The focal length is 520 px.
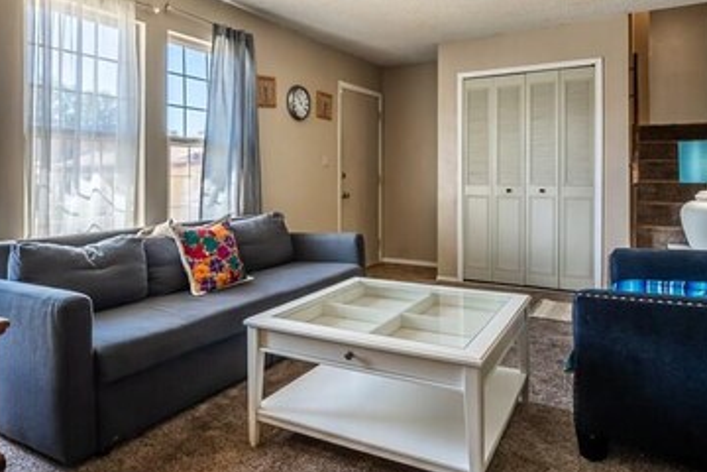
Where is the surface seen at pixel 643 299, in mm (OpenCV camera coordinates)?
(961, 198, 1813)

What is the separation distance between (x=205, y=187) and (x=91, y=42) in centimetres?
124

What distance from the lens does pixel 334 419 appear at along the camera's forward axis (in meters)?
2.01

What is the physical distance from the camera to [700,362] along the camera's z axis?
5.73 feet

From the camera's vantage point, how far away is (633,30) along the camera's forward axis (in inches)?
179

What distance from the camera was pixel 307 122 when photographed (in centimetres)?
484

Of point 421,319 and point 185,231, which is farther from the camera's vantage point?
point 185,231

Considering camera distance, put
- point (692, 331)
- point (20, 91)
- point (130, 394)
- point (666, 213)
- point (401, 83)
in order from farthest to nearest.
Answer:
point (401, 83) > point (666, 213) > point (20, 91) > point (130, 394) > point (692, 331)

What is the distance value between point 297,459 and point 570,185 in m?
3.53

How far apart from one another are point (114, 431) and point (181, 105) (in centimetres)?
227

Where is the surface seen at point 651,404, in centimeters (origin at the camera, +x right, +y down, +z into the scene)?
(98, 54, 185)

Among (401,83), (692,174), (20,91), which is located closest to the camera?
(20,91)

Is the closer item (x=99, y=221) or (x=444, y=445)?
(x=444, y=445)

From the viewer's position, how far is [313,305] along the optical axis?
7.62 ft

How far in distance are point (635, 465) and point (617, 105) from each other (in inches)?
125

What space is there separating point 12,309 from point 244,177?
2134 millimetres

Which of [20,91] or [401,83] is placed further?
[401,83]

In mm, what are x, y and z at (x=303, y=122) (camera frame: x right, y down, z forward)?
(-483, -1085, 4796)

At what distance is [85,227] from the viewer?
288 cm

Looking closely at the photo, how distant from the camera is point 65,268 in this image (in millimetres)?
2319

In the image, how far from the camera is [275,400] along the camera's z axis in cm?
215

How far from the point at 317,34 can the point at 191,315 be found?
3230 millimetres

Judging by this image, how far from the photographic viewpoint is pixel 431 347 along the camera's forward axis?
1751 mm
